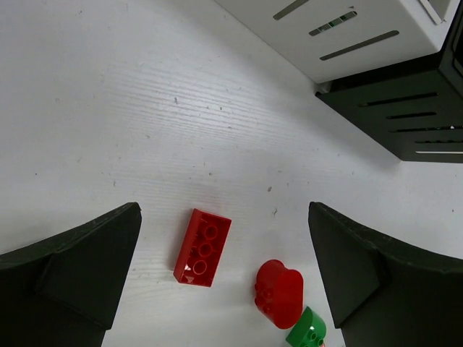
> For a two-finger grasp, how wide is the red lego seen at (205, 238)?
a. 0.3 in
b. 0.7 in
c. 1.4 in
c
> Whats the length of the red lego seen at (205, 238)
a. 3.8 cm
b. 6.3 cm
b
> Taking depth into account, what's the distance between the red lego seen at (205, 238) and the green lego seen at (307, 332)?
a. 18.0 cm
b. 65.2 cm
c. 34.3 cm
a
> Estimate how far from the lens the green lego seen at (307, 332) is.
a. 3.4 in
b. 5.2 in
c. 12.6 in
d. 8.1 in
c
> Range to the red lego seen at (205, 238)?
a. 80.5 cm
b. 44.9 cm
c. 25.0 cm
c
